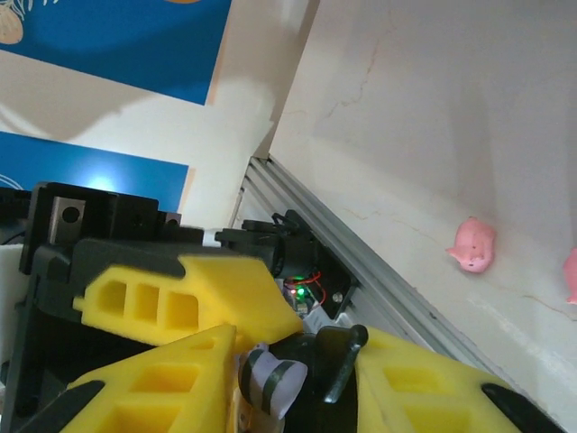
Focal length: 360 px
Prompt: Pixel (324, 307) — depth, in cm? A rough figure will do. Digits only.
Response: 49

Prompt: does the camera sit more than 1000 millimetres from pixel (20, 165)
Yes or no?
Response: no

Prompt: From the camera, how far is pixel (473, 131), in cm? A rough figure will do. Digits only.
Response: 34

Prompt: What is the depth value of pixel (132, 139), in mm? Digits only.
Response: 646

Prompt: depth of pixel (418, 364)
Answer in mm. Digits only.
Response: 70

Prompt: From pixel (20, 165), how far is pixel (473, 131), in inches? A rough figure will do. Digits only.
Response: 27

